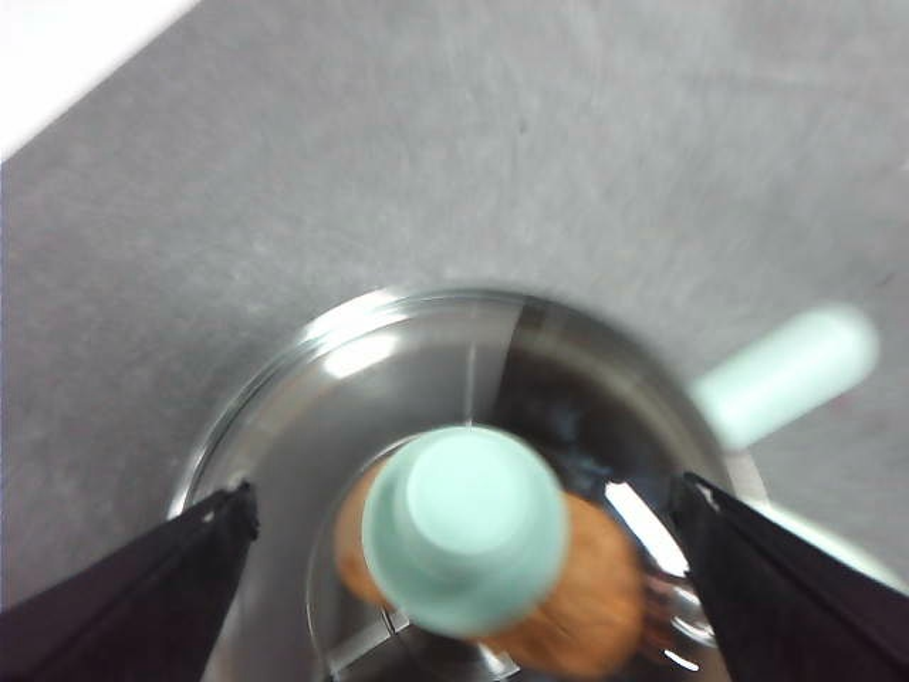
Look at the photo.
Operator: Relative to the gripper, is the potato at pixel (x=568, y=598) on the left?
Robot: No
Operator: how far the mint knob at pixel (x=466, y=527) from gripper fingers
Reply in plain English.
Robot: The mint knob at pixel (x=466, y=527) is located 0.6 in from the end effector's fingertips.
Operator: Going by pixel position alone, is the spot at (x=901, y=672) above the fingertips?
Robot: No.
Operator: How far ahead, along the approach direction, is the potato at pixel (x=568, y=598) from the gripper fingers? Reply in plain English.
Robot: Looking down the gripper's axis, the fingertips are behind the potato at pixel (x=568, y=598) by 1.3 in.
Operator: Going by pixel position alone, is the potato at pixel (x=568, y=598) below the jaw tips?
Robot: Yes.
